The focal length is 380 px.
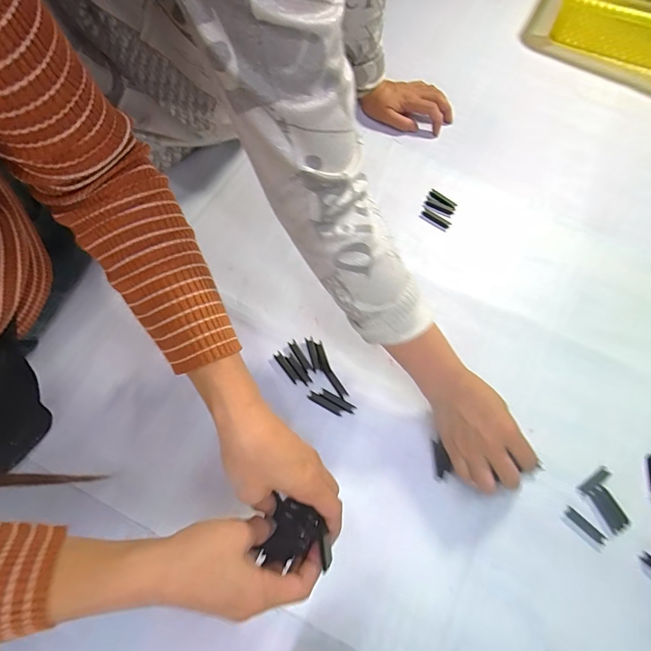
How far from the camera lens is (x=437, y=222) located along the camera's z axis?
586 millimetres

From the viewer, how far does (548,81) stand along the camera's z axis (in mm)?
776

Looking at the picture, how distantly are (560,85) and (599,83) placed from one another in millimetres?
100

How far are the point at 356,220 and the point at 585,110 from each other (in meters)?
0.71

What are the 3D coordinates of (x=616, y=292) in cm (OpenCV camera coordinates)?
(42.4, -4.8, 55.1)

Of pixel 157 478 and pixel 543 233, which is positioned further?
pixel 543 233

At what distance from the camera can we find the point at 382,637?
1.206 ft

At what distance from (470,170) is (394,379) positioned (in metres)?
0.41

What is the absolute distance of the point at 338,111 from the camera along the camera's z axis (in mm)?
265

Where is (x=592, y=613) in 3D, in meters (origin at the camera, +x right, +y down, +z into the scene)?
(0.273, 0.294, 0.386)

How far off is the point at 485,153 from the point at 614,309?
34.0 centimetres

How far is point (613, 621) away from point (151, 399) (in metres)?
0.55

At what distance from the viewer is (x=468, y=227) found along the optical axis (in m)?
0.58

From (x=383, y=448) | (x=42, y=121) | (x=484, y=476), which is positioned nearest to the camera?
(x=42, y=121)

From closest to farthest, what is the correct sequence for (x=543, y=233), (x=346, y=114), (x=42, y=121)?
(x=42, y=121)
(x=346, y=114)
(x=543, y=233)

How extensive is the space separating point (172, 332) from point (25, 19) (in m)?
0.18

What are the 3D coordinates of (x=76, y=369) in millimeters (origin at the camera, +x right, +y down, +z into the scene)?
(-292, 52, 443)

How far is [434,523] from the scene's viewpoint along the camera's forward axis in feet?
1.34

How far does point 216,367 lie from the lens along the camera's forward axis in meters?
0.27

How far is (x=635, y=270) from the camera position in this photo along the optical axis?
578mm

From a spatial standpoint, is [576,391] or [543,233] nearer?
[576,391]

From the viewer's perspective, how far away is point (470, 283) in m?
0.54

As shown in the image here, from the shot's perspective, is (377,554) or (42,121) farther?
(377,554)
